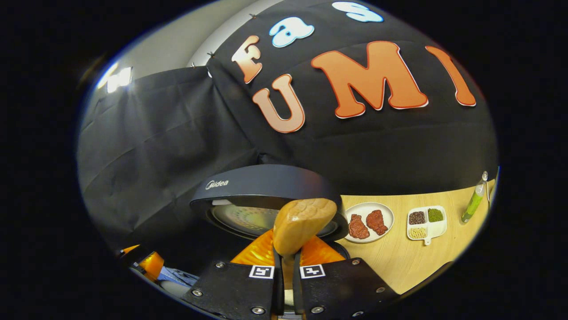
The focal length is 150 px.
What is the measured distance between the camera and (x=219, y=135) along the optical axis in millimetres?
856

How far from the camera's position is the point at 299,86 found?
19.88 inches

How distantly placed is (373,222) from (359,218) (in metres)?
0.063

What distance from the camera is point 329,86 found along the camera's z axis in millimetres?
435

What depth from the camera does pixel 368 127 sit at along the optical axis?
435mm

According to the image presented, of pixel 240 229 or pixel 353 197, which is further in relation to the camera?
pixel 353 197

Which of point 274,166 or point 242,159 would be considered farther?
point 242,159

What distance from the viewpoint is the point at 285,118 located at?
2.124 feet

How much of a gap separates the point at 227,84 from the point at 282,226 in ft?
3.297

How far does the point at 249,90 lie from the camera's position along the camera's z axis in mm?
681

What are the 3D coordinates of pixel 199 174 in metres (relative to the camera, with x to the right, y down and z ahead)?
(-0.506, 0.075, 0.734)

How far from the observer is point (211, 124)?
0.817 meters

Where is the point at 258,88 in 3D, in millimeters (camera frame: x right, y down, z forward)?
(-141, -443, 637)

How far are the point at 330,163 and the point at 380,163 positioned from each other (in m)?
0.235

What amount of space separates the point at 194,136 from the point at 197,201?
797 millimetres

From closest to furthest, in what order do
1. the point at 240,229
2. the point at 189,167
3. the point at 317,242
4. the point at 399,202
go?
the point at 317,242, the point at 240,229, the point at 399,202, the point at 189,167

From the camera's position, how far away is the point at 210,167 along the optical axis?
2.584 ft

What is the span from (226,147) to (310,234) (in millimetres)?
912

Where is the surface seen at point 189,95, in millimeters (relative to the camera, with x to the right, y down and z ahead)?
(-666, -535, 711)

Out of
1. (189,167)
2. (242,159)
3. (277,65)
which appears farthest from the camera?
(242,159)

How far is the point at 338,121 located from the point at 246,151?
0.676 meters

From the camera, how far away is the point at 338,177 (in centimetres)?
64.5

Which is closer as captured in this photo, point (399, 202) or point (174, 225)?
point (399, 202)
